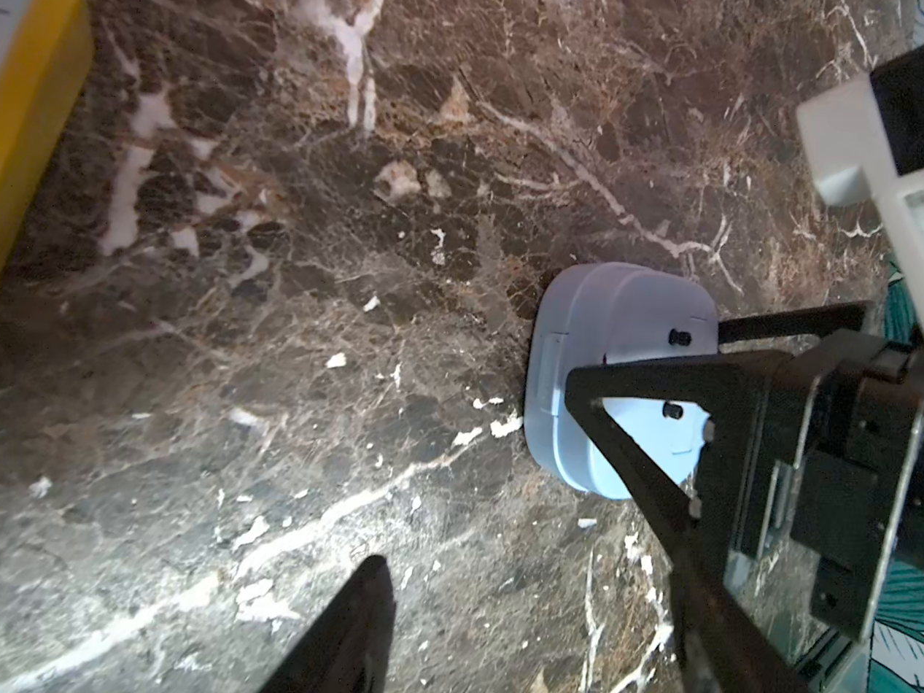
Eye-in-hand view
<question>Is the yellow clock at (13, 126) located at the right of the gripper, in this picture?
(A) Yes
(B) No</question>
<answer>B</answer>
<question>How far should the end effector advance along its axis to be level with the yellow clock at (13, 126)? In m, please.</question>
<answer>0.019 metres</answer>
<question>Teleop check: in the wrist view, should I jog up or down to line up with the yellow clock at (13, 126), and how far?
(A) down 0.076 metres
(B) up 0.076 metres</question>
<answer>B</answer>
